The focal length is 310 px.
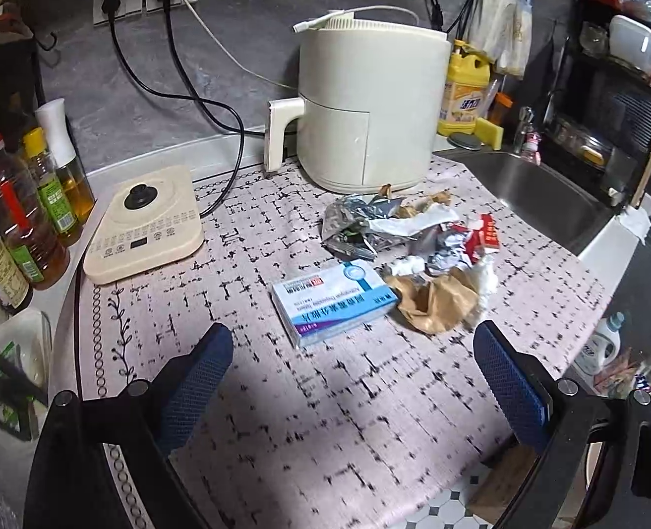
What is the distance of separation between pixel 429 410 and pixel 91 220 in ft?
1.624

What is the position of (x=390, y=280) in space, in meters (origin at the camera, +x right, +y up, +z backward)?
(0.067, -0.017, -0.310)

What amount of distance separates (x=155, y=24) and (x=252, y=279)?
0.432 metres

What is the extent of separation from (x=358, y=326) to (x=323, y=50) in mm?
332

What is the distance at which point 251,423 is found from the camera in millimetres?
222

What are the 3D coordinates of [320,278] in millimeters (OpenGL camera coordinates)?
(-5, -14, -302)

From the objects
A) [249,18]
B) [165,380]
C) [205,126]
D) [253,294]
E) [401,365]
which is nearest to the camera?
[165,380]

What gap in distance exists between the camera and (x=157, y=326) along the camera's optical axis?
28.1 cm

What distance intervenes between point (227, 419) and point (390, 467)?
137 millimetres

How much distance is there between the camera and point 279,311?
28.9 cm

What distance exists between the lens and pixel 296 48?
1.474 ft

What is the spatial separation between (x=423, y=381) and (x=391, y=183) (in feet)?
0.973

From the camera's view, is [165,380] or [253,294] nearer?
[165,380]

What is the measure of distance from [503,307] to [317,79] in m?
0.370

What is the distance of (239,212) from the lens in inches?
16.56

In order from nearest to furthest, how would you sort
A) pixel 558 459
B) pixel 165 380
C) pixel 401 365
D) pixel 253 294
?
1. pixel 558 459
2. pixel 165 380
3. pixel 401 365
4. pixel 253 294

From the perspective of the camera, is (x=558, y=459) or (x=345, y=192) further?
(x=345, y=192)

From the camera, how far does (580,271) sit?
1.100 feet

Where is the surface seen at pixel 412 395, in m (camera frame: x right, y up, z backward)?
(0.073, -0.116, -0.241)

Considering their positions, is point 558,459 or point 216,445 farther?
point 216,445

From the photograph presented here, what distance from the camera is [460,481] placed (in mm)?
181

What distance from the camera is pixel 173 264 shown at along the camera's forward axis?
346 millimetres

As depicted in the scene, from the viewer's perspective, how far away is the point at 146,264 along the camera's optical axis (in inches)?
12.32
